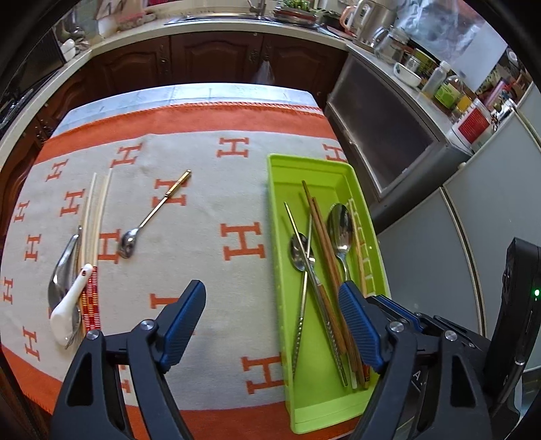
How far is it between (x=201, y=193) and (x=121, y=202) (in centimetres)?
11.2

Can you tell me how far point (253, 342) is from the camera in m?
0.19

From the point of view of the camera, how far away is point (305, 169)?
0.855 ft

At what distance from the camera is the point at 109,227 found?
205 millimetres

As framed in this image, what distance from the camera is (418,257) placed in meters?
0.51

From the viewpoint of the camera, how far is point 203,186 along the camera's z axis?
0.26 meters

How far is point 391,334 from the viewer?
6.8 cm

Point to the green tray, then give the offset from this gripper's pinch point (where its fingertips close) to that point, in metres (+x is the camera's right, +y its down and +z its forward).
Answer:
(273, 210), offset (0.004, -0.054, 0.073)

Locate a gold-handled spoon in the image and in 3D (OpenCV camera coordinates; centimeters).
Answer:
(128,243), at (-16.3, 1.6, 20.1)

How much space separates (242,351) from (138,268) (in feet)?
0.47

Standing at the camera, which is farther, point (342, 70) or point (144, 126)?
point (342, 70)

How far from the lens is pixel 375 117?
1.943 ft

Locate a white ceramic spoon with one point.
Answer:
(70, 304)

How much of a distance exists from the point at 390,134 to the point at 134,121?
70.4 centimetres

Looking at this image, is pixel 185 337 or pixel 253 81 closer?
pixel 185 337

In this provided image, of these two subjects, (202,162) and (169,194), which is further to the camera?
(202,162)

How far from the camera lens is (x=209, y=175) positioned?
0.26m

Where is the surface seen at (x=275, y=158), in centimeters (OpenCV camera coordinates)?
(0.7, -8.6, 24.1)

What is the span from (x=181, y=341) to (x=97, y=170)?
1.021 ft

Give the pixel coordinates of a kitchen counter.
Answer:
(219,26)

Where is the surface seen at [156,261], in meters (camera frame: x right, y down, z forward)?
(-0.124, 0.034, 0.204)

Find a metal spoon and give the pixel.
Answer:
(62, 270)
